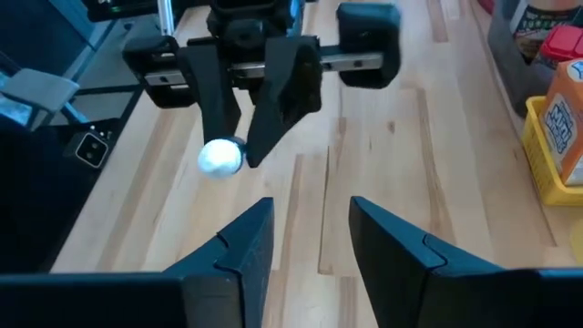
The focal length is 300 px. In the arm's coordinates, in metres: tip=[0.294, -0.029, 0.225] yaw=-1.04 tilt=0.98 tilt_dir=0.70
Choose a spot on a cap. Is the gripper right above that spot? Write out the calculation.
Cap: pixel (219, 158)
Spot straight below the gripper: (357, 308)
Error right in the image ~ -0.039 m
Error up in the image ~ 0.025 m
Image right, in the arm's axes = (cos(yaw), sin(yaw)) = (cos(-1.04), sin(-1.04)) = (0.506, -0.862)
Image up, in the arm's axes = (-sin(yaw), cos(yaw)) = (0.862, 0.506)
Move = error right * image right + error up * image up = -0.039 * (0.506, -0.862) + 0.025 * (0.862, 0.506) = (0.002, 0.046) m
Goal = tip + move = (0.294, -0.029) + (0.002, 0.046) = (0.296, 0.017) m
Distance to move = sqrt(0.002**2 + 0.046**2) = 0.046 m
Lined up (within 0.02 m)? 0.046 >= 0.02, so no
